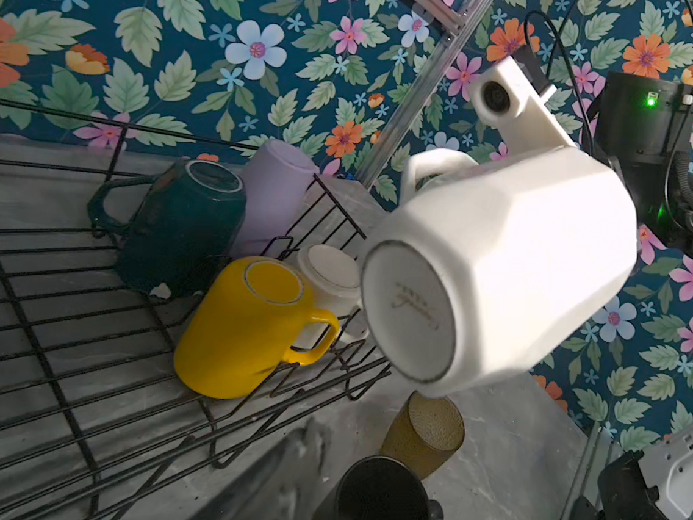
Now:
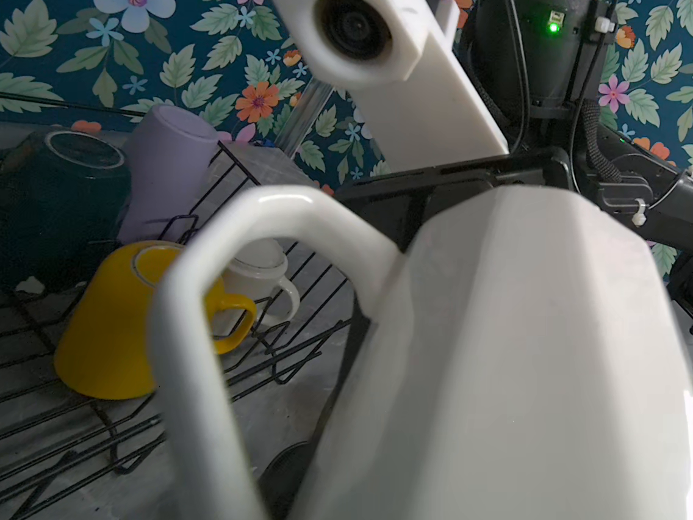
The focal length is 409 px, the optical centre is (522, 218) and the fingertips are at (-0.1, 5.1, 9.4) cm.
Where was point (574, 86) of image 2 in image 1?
[668, 142]
